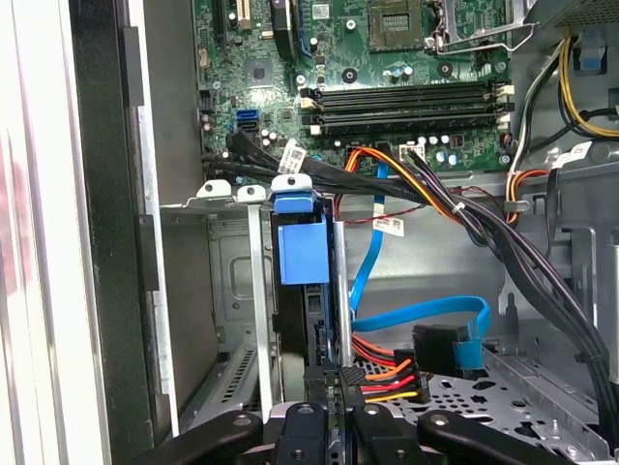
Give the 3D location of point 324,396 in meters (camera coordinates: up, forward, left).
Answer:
(-0.057, 0.136, -0.006)

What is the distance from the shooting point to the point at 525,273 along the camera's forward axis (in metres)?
0.210

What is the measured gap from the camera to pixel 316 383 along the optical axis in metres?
0.147

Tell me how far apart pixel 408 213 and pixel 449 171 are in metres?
0.046

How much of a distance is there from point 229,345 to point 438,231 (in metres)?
0.202

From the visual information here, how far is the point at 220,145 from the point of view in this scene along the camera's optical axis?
30.4 centimetres

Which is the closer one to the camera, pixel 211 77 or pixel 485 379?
pixel 485 379

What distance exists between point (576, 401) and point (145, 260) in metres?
0.258

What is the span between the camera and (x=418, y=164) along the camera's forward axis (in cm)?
26.6

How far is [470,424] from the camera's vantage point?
10.3 centimetres

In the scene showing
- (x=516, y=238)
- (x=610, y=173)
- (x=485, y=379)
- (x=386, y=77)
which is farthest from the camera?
(x=386, y=77)

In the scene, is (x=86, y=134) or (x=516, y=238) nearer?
(x=86, y=134)

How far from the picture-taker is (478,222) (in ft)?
0.815

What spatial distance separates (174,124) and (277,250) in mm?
122

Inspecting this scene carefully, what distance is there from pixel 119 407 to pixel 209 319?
14.6 centimetres

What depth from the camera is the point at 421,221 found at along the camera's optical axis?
32.6 centimetres

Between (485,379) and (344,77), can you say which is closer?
(485,379)

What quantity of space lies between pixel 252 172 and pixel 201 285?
0.315ft

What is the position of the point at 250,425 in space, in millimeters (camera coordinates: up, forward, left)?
(-50, 101, 15)

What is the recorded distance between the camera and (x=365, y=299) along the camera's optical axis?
0.330m

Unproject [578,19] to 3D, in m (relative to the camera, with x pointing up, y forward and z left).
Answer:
(0.150, 0.262, -0.188)

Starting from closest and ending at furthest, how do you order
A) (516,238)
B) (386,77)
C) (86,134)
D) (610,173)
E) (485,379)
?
(86,134)
(610,173)
(516,238)
(485,379)
(386,77)

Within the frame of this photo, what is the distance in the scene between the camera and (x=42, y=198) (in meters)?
0.332
